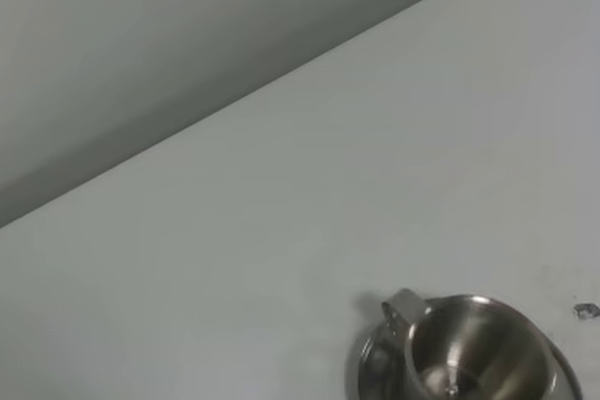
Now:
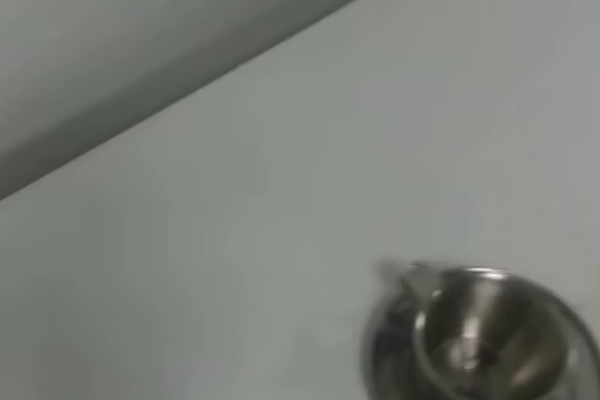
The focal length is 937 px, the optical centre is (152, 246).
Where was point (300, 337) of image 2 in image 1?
[286, 367]
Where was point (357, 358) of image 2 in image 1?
[343, 387]
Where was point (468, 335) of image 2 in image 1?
[450, 362]
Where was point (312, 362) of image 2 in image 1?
[299, 391]
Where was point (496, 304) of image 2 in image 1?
[479, 329]
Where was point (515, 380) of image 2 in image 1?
out of view
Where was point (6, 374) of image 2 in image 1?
out of view
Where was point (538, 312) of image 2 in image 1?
[519, 332]
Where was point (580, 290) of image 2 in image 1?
[548, 320]
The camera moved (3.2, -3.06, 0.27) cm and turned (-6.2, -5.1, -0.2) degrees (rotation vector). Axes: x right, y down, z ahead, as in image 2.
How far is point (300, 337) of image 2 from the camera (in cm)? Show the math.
In image 1: (286, 367)
Lens distortion: small
With the camera's turn undone = (286, 367) rotated by (6.2, 5.1, 0.2) degrees = (371, 267)
Shift in x = 371 - 300 = 71 px
Pixels from centre = 371 - 152 = 219 px
Depth = (focal length * move right - pixels from centre * move ahead) / shift = (937 * 3.2 - 219 * 0.27) / 71 = (2998.4 - 59.13) / 71 = 2939.27 / 71 = 41.4 cm
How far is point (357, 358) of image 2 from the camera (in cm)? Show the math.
In image 1: (343, 387)
Lens distortion: small
With the camera's turn undone = (343, 387) rotated by (6.2, 5.1, 0.2) degrees = (429, 287)
Shift in x = 429 - 357 = 72 px
Pixels from centre = 429 - 152 = 277 px
Depth = (focal length * move right - pixels from centre * move ahead) / shift = (937 * 3.2 - 277 * 0.27) / 72 = (2998.4 - 74.79) / 72 = 2923.61 / 72 = 40.6 cm
